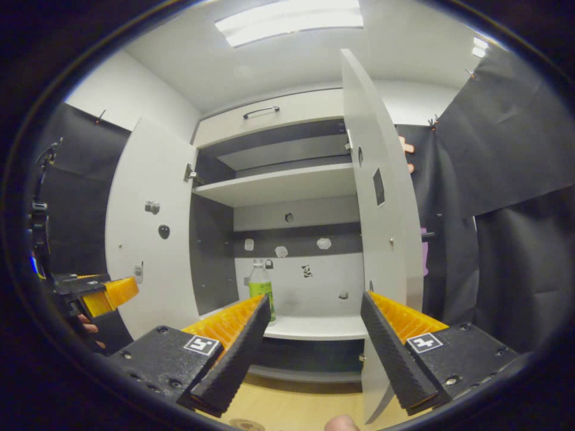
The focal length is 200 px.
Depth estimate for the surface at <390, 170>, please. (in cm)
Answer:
~14cm
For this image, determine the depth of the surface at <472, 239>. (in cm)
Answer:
~64cm
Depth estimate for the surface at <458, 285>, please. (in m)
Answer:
~0.63m
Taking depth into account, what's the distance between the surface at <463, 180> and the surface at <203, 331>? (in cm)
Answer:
~113cm
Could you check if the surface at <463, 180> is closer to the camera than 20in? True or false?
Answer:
false
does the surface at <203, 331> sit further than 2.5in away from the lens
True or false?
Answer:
true
